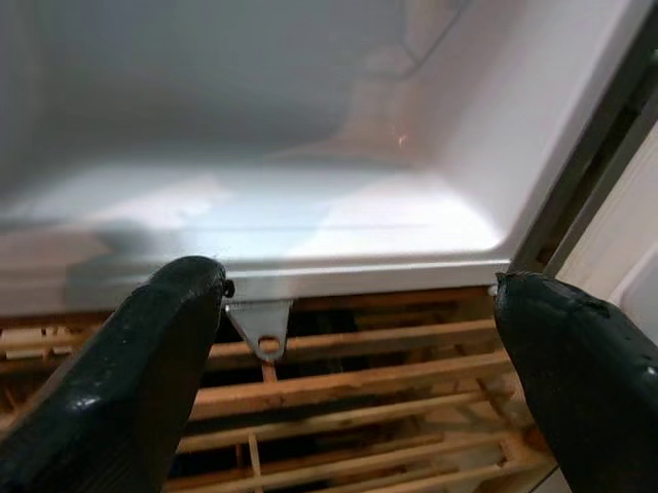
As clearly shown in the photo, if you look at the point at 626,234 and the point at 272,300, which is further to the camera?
the point at 272,300

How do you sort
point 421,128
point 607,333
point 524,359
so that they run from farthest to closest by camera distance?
point 421,128 → point 524,359 → point 607,333

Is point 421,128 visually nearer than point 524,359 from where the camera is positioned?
No

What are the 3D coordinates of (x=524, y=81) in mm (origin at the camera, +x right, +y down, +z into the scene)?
(127, -103, 266)

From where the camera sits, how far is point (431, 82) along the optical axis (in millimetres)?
367

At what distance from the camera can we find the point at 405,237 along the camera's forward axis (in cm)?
29.2

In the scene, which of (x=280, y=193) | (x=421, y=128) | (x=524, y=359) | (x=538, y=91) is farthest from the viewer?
(x=421, y=128)

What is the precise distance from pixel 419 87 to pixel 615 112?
0.19 m

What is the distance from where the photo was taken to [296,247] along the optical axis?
266 millimetres

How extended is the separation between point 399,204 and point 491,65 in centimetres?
11.8

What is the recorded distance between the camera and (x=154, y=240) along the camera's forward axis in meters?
0.25

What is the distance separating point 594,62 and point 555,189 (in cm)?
7.6

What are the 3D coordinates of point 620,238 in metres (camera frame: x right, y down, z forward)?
(0.154, -0.001, 0.217)

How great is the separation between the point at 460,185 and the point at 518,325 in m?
0.26

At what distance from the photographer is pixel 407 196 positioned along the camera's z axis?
1.100 feet

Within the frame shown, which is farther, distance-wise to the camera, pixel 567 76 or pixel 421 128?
pixel 421 128

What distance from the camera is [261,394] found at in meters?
0.24

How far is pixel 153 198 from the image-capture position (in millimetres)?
285

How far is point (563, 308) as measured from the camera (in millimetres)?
75

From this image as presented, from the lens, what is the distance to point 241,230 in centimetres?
27.0

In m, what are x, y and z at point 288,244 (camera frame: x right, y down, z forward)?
(-0.025, 0.003, 0.266)

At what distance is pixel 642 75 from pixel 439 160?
0.16 m

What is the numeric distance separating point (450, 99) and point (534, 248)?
0.459 feet
